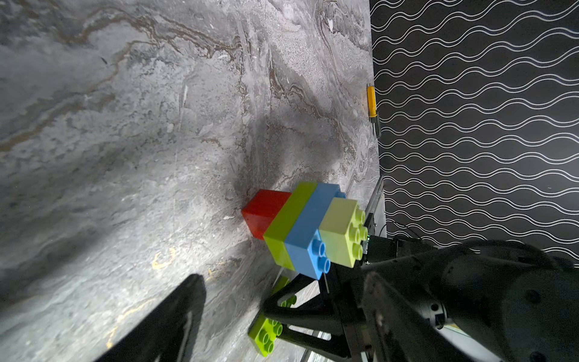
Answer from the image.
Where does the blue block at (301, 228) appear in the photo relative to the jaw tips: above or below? Above
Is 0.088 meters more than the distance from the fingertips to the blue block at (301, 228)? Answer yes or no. Yes
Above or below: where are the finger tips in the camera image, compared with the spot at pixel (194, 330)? Above
